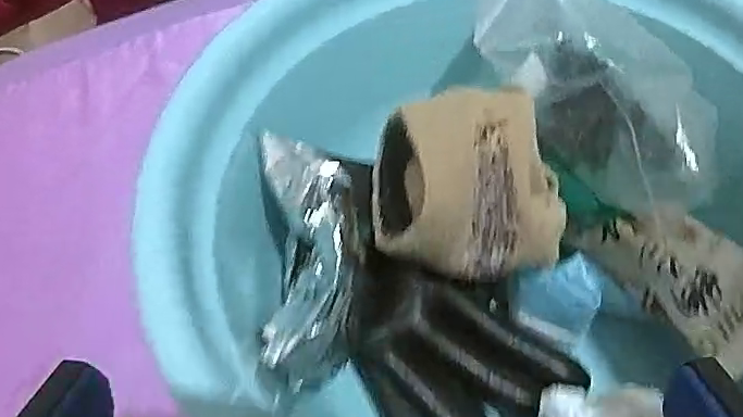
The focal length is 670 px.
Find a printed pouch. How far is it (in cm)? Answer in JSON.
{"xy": [705, 282], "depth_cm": 22.1}
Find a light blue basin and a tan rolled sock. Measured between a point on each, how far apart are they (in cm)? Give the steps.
Light blue basin: at (199, 141), depth ≈ 22.7 cm
Tan rolled sock: at (466, 196), depth ≈ 21.7 cm
Gap across the image ≈ 9.3 cm
Depth gap = 22.7 - 21.7 = 1.0 cm
Total distance = sqrt(gap across the image^2 + depth gap^2) = sqrt(9.3^2 + 1.0^2) = 9.4 cm
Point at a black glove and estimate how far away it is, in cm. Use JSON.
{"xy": [460, 380], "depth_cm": 23.6}
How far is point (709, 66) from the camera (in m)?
0.271
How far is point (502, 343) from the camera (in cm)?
24.1
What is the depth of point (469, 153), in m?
0.217
